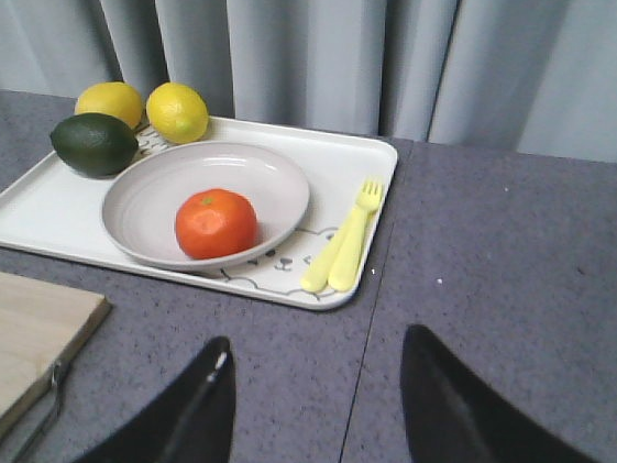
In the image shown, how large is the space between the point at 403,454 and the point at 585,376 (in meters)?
0.151

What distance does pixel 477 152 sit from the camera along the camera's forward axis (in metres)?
0.632

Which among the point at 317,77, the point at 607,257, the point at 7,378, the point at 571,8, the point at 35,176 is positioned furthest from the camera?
the point at 317,77

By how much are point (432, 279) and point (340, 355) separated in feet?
0.380

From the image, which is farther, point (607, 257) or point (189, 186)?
point (189, 186)

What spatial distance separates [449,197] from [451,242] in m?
0.072

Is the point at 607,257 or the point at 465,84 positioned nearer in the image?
the point at 607,257

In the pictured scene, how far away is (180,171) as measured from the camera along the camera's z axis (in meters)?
0.599

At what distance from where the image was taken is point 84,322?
0.421 m

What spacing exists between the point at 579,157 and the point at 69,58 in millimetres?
644

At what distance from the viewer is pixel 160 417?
0.268 feet

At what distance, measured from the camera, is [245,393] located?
0.388 meters

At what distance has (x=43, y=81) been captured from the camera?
74.9cm

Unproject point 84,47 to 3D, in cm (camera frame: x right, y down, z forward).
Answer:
(-28.8, -23.6, 70.0)

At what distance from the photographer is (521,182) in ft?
1.921

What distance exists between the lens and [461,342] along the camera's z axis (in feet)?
1.376

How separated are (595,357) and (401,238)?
18.7cm

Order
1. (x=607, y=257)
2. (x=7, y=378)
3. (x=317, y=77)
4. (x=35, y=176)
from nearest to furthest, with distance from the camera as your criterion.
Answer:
1. (x=7, y=378)
2. (x=607, y=257)
3. (x=35, y=176)
4. (x=317, y=77)

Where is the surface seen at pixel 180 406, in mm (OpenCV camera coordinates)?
(-20, 27, 85)

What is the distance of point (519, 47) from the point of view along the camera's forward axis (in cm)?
57.7

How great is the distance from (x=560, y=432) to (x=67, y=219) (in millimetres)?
466

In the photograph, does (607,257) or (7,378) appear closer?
(7,378)

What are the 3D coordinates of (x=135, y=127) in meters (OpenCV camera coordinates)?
(-0.214, -0.129, 0.673)
